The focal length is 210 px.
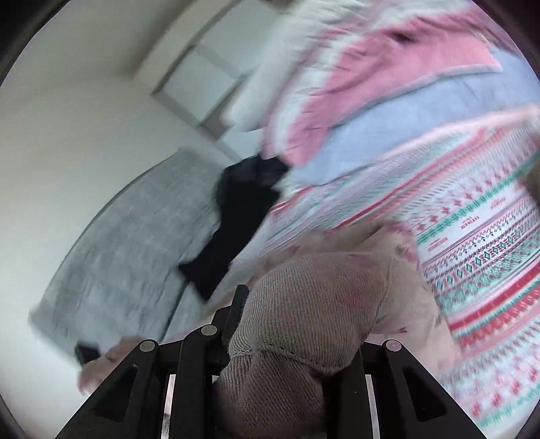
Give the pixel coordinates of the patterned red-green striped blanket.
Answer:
(489, 243)

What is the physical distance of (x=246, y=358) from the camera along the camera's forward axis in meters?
0.064

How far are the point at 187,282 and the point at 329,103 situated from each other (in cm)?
94.8

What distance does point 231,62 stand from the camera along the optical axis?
1.612 metres

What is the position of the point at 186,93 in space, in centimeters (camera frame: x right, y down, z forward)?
(-97.8, -159.9, 183.9)

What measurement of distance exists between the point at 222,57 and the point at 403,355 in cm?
249.2

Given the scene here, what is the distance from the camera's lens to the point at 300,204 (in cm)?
64.1

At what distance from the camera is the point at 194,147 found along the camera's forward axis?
71.98 inches

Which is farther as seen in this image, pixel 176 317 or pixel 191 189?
pixel 191 189

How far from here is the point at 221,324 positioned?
0.283 feet

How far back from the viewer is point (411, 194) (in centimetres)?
34.9

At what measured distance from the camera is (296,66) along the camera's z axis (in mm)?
378

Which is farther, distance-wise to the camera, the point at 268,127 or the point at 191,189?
the point at 191,189

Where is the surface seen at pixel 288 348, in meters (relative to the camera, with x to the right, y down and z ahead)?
(0.006, 0.038, 0.061)

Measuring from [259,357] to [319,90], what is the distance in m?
0.520

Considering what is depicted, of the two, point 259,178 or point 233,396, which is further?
point 259,178

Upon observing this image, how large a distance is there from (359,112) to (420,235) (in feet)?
1.071

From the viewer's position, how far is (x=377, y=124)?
1.334ft
